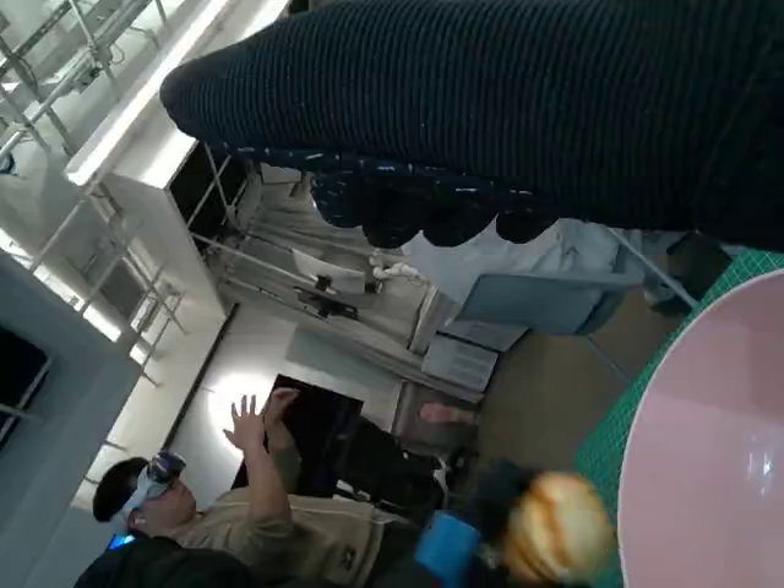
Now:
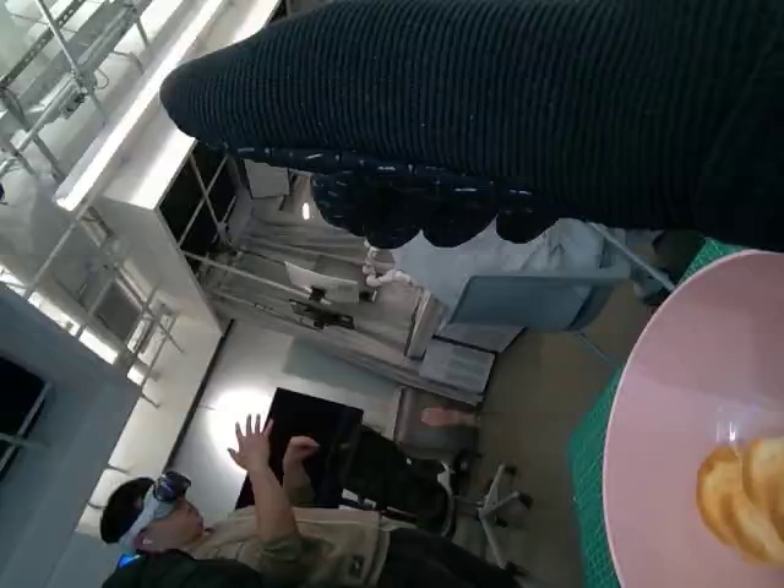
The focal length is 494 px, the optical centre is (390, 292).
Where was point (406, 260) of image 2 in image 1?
[414, 253]
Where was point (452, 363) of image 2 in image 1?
[455, 360]
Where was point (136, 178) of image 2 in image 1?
[147, 156]
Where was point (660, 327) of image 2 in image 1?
[692, 341]
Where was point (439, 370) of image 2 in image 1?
[441, 366]
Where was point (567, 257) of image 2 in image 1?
[580, 261]
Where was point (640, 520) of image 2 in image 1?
[658, 551]
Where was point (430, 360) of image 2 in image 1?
[433, 356]
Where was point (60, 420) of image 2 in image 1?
[61, 394]
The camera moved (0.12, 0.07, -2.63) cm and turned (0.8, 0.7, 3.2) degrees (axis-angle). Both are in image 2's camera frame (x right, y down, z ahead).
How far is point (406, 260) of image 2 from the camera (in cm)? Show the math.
Match in image 1: (414, 253)
Lens distortion: small
With the camera's turn undone = (414, 253) rotated by (-0.8, -0.7, -3.2) degrees = (406, 259)
Parallax in y = 259 − 260 = -1 px, too small to triangulate
Depth ≈ 140.6 cm
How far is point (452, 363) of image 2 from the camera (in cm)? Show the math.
Match in image 1: (455, 360)
Lens distortion: small
With the camera's turn undone = (455, 360) rotated by (-0.8, -0.7, -3.2) degrees = (453, 363)
Parallax in x = 453 − 452 = 1 px, too small to triangulate
Depth ≈ 438.1 cm
